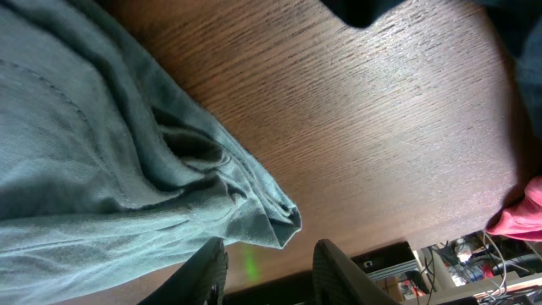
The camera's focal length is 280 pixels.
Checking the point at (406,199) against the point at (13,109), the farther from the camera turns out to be the point at (406,199).
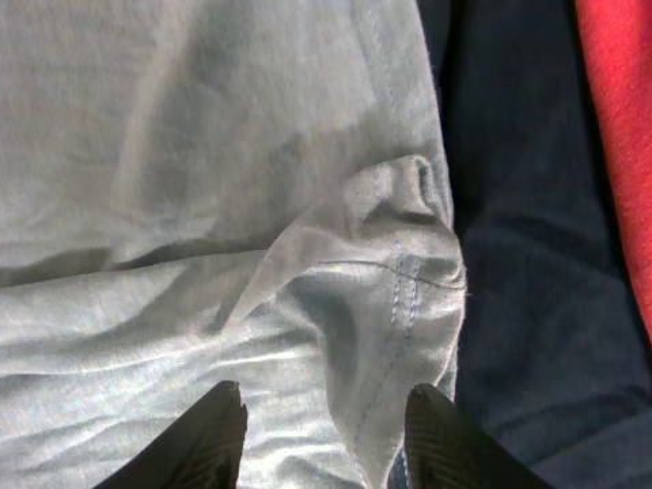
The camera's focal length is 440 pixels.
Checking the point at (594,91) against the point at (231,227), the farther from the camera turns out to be the point at (231,227).
